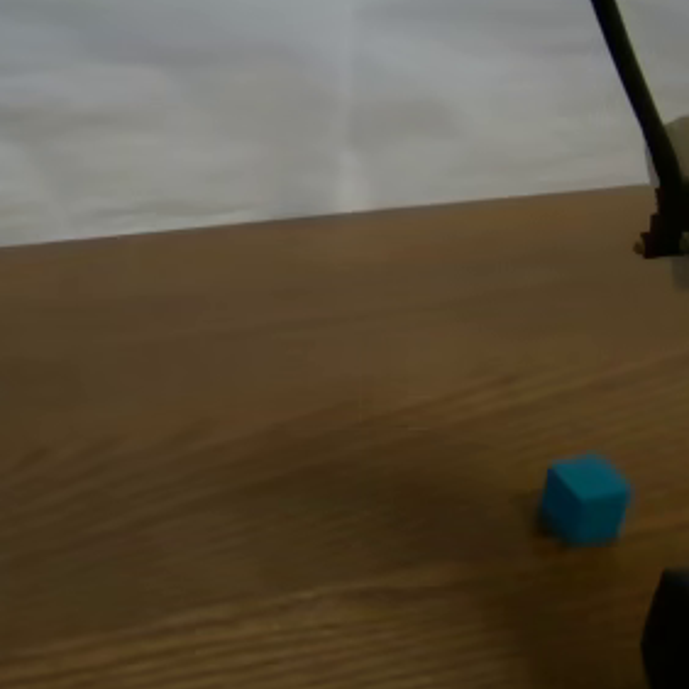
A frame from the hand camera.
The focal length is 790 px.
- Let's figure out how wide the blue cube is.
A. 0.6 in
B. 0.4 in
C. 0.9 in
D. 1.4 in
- D.
